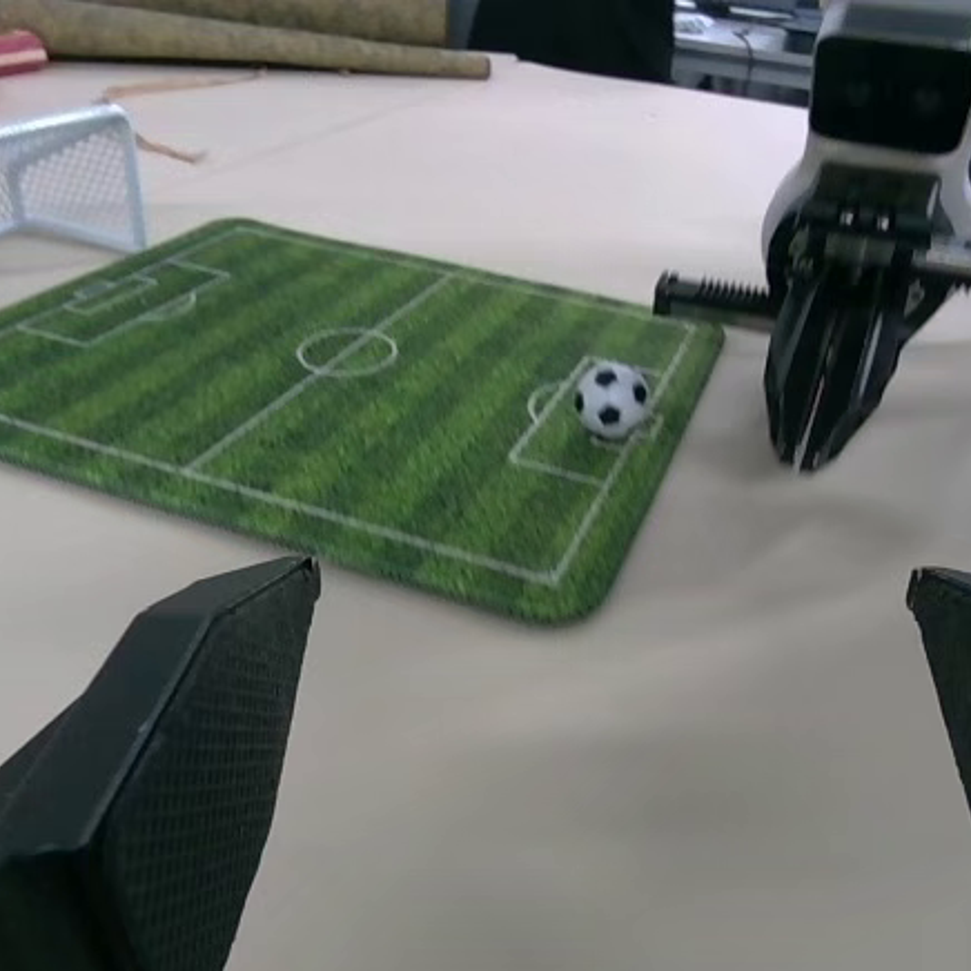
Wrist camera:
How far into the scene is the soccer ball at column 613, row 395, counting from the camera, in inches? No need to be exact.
~10 in
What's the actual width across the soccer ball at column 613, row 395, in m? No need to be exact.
~0.02 m
